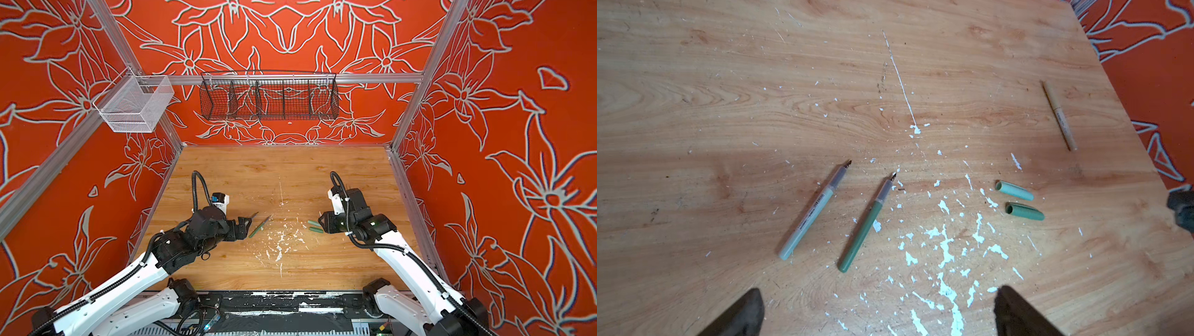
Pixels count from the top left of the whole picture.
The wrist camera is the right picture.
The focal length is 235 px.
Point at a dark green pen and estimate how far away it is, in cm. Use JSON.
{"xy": [867, 223], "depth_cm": 26.5}
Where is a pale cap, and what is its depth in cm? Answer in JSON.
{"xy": [1014, 189], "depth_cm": 34.0}
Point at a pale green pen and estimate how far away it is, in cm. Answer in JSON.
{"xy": [815, 211], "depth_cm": 25.1}
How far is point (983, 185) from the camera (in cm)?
33.9
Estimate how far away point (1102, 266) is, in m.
0.353
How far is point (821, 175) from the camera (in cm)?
27.6
